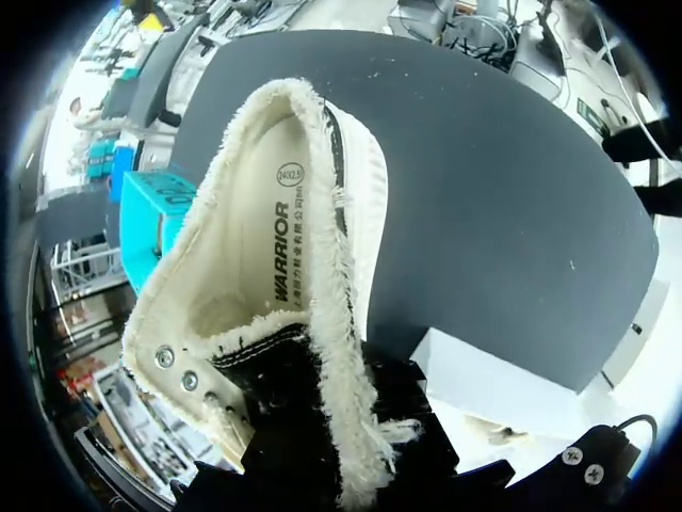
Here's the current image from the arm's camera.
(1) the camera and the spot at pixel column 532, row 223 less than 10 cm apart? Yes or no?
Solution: No.
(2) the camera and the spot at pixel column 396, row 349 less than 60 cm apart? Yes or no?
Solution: Yes.
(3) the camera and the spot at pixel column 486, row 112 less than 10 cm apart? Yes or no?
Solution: No.
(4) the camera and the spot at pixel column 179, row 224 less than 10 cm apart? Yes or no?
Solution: No.
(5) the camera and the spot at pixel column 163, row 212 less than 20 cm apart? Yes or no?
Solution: No.
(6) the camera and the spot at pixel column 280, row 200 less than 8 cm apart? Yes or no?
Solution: No.
